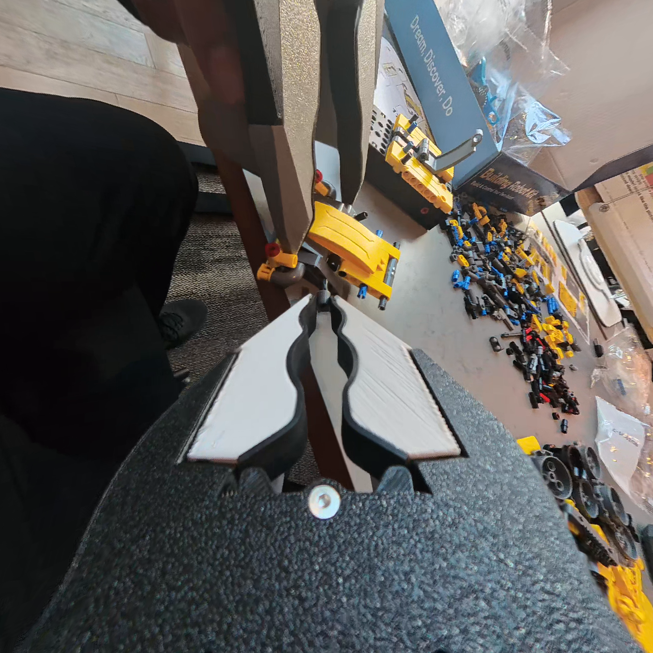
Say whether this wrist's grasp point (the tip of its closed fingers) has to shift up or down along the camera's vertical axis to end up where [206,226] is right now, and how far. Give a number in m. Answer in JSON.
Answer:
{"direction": "up", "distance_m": 0.312}

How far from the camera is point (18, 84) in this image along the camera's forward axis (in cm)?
72.7

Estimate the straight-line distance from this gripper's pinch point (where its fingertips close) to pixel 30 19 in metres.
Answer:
1.385

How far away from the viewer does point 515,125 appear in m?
0.413

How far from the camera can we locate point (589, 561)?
0.216 metres

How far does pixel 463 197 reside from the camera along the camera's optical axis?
0.326m

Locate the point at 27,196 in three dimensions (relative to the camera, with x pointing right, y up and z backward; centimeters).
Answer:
(-21.7, 9.5, -19.9)

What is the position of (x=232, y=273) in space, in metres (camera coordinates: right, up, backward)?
(-0.305, 0.172, -0.889)

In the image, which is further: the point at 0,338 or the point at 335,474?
the point at 0,338

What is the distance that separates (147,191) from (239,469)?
31.3cm

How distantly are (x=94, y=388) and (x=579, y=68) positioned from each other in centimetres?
77.8

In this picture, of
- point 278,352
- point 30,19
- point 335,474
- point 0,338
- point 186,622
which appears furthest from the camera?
point 30,19

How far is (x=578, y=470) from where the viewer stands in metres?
0.244

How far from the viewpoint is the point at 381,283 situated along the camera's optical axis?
0.577 feet

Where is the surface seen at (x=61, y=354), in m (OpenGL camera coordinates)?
(-0.223, -0.024, -0.230)

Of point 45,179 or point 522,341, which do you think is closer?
point 45,179

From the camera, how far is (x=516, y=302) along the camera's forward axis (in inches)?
12.36

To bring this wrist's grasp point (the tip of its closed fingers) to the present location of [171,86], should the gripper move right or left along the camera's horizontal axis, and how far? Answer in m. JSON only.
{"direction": "left", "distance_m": 0.558}

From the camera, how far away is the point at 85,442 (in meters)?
0.212

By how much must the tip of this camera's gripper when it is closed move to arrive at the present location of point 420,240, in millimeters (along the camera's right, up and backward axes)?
(89, 66, -105)

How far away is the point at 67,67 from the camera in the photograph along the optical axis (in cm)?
81.1

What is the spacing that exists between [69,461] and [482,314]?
1.176 feet

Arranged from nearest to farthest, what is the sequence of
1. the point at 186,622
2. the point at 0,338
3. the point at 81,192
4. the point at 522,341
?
1. the point at 186,622
2. the point at 0,338
3. the point at 81,192
4. the point at 522,341

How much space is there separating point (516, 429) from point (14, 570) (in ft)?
1.158

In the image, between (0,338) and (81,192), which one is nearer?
(0,338)

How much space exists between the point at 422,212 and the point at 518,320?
170 millimetres

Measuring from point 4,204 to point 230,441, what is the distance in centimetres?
25.9
